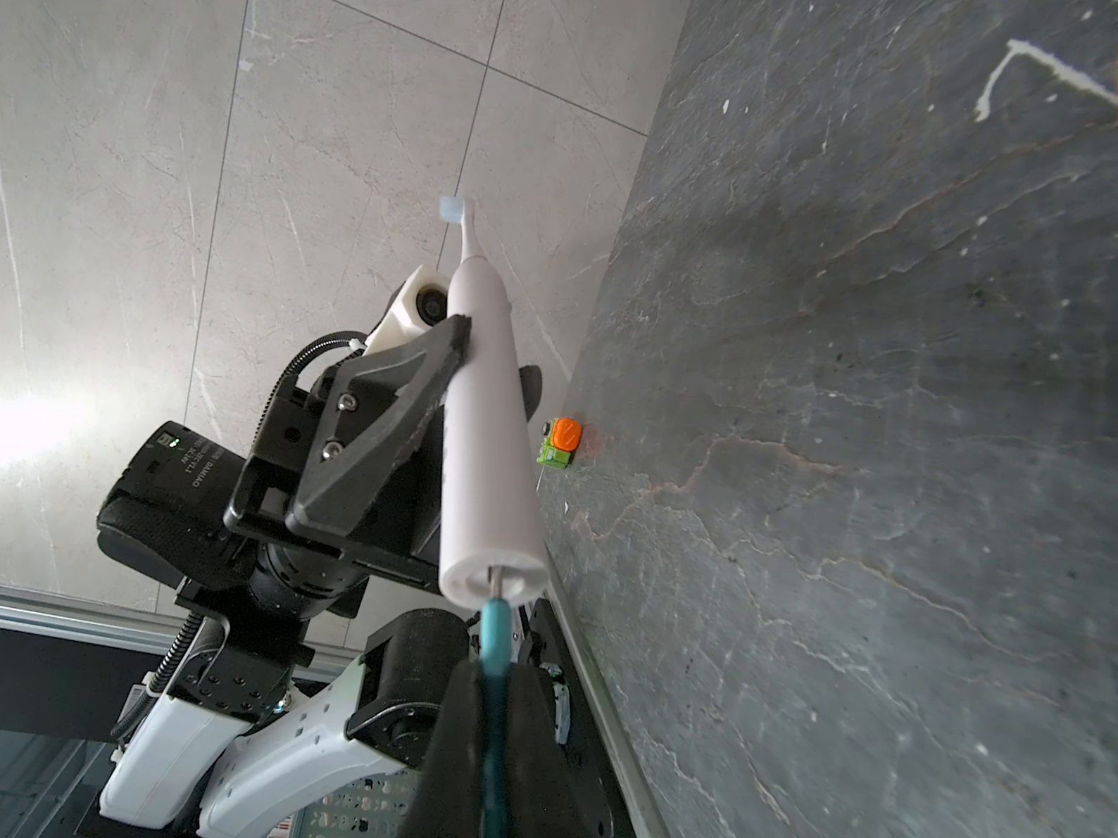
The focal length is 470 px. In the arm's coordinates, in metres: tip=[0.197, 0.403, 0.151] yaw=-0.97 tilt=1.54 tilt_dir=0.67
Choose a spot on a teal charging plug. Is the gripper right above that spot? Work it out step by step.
Teal charging plug: at (495, 629)
Going straight down, the gripper lands at: (1025, 806)
Error right in the picture ≈ 0.013 m, ignoring height (the point only appears left of the landing spot because of the viewpoint)
Error up in the picture ≈ 0.002 m
Picture right, in the arm's axes = (cos(yaw), sin(yaw)) = (cos(-0.97), sin(-0.97)) = (0.565, -0.825)
Picture up, in the arm's axes = (-sin(yaw), cos(yaw)) = (0.825, 0.565)
Move = error right · picture right + error up · picture up = 0.013 · (0.565, -0.825) + 0.002 · (0.825, 0.565) = (0.009, -0.010) m
Target = tip + move = (0.197, 0.403) + (0.009, -0.010) = (0.206, 0.393) m
Length of the move = √(0.009² + (-0.010)²) = 0.013 m
Lined up (within 0.02 m)? 0.013 < 0.02, so yes
